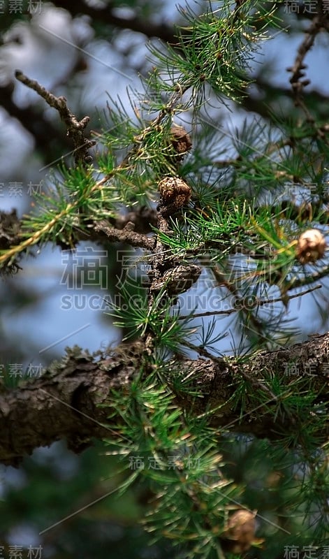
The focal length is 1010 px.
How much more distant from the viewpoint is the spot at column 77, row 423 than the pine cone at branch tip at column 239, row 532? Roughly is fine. That's about 0.17m.
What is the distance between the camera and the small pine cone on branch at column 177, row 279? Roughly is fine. 0.59m or so.
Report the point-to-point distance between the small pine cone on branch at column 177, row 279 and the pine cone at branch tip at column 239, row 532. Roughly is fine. Around 0.16m.
